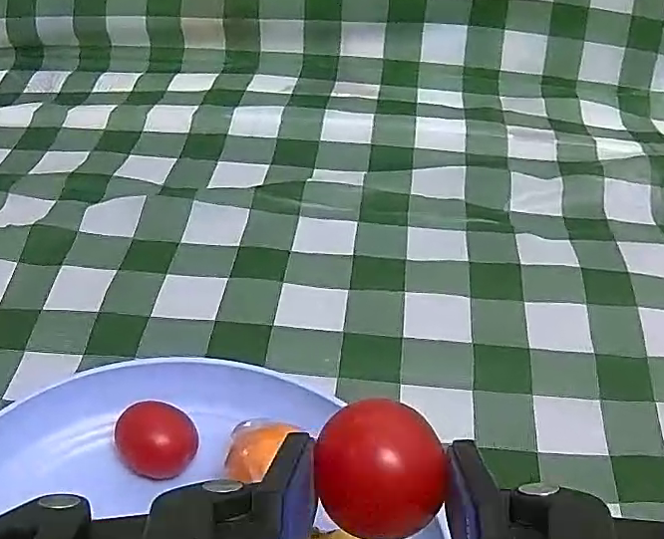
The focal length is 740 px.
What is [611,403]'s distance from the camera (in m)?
0.326

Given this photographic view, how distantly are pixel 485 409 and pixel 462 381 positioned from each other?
0.062ft

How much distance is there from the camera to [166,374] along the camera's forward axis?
0.998ft

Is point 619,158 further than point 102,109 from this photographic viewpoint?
No

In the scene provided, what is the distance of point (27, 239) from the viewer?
0.405m

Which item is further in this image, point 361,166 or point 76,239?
point 361,166

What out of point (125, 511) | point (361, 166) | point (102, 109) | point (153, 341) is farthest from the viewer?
point (102, 109)

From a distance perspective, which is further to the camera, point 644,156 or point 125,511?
point 644,156

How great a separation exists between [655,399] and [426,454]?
0.776 ft

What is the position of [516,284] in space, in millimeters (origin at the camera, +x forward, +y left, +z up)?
(383, -97, -8)

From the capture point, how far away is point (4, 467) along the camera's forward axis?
0.271 meters

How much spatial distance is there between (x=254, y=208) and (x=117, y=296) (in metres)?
0.100

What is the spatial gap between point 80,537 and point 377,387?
0.818 ft

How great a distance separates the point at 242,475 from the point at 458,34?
0.401 metres

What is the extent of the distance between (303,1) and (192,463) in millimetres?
375

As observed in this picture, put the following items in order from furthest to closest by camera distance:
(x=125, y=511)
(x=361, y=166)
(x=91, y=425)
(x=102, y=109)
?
(x=102, y=109) > (x=361, y=166) > (x=91, y=425) > (x=125, y=511)

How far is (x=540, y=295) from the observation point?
1.239 feet

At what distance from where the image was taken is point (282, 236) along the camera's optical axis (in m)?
0.410

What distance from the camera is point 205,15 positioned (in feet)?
1.790

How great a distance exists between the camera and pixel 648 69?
0.535 metres

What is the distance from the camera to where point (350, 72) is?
0.560m

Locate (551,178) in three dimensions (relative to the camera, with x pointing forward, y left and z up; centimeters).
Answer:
(45.5, -13.8, 5.8)

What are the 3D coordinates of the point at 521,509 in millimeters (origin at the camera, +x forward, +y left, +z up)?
(102, -27, -35)
